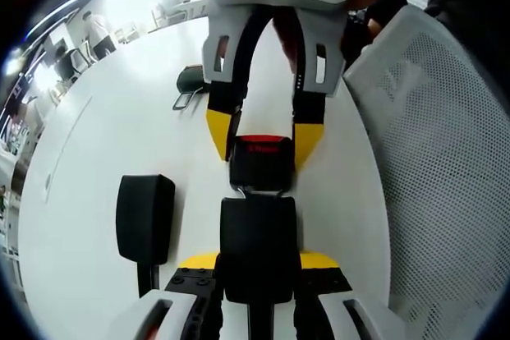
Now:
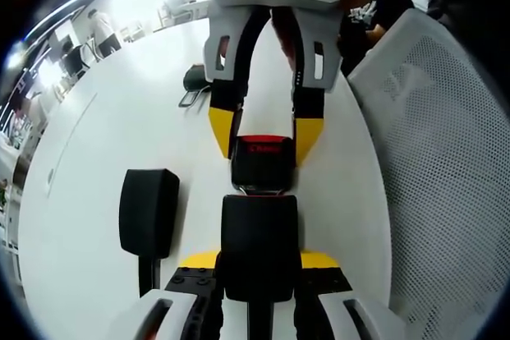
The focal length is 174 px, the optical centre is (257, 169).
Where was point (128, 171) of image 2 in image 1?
[123, 177]
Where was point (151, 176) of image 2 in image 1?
[146, 182]
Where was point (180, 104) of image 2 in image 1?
[174, 107]
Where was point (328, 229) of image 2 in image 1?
[326, 230]
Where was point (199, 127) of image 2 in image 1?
[194, 129]
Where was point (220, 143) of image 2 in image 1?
[217, 145]
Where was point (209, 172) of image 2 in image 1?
[206, 175]
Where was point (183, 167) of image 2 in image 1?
[179, 170]
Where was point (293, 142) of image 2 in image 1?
[292, 145]
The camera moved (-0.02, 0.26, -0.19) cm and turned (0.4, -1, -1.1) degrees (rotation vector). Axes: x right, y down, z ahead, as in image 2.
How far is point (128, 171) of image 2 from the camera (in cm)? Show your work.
Same point in image 1: (123, 177)
Lens distortion: too large to triangulate
Depth by eye ≈ 12.3 cm
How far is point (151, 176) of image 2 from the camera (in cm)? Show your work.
Same point in image 1: (146, 182)
Lens distortion: too large to triangulate
Depth by eye ≈ 12.1 cm
